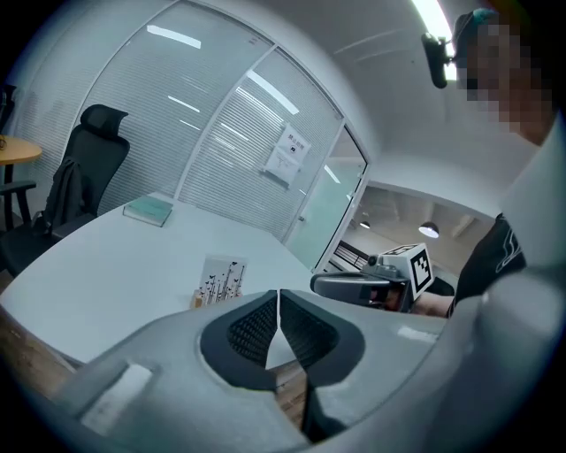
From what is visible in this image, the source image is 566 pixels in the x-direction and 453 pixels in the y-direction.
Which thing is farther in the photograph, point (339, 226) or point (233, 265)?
point (339, 226)

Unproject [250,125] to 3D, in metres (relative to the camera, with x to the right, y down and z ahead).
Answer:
(-0.247, -0.800, 0.921)

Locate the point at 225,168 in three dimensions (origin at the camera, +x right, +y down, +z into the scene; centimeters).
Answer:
(-43.0, -43.3, 95.2)

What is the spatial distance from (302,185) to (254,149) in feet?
1.984

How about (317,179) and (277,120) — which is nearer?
(277,120)

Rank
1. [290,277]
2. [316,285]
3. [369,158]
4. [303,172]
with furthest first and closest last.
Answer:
[369,158]
[303,172]
[290,277]
[316,285]

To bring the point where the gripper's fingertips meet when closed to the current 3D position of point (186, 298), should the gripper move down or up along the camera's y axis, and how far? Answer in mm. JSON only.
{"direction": "down", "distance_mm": 120}

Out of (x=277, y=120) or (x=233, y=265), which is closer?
(x=233, y=265)

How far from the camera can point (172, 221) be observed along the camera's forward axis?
1.738 feet

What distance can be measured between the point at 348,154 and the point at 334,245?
142.0cm

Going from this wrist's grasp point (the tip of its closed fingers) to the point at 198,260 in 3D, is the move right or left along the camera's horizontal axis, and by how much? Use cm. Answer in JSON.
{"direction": "left", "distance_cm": 28.6}

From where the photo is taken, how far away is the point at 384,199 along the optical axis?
414.7 cm

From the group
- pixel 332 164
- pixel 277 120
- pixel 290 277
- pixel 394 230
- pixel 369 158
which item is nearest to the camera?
pixel 290 277

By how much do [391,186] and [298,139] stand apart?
68.51 inches

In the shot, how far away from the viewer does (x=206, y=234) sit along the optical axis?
604 millimetres

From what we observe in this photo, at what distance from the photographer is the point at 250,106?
0.858 meters

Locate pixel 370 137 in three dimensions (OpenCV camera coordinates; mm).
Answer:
(1451, -1417, 1719)

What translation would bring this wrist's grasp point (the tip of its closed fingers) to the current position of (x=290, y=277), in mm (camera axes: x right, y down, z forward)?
(36, 202, 501)

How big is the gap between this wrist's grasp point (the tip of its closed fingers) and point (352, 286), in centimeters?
8.5

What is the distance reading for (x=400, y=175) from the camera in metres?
1.659

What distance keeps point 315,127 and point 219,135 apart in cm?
96.8

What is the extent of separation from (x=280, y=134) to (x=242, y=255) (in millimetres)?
1071

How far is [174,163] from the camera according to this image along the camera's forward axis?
2.465 ft

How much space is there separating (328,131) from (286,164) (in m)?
0.719

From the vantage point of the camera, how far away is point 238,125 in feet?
2.874

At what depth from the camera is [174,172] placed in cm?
77.2

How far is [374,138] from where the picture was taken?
1786mm
